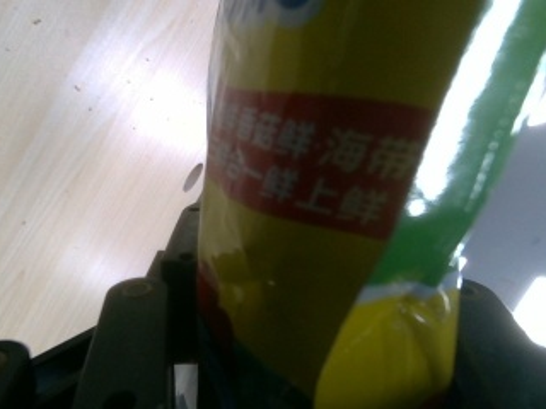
range pixel <493, 258> to pixel <101, 198> (millimetres):
3803
range pixel <52, 295> to pixel <21, 176> (millimetres):
145
range pixel <130, 19> to pixel <53, 302> (millimetres):
255
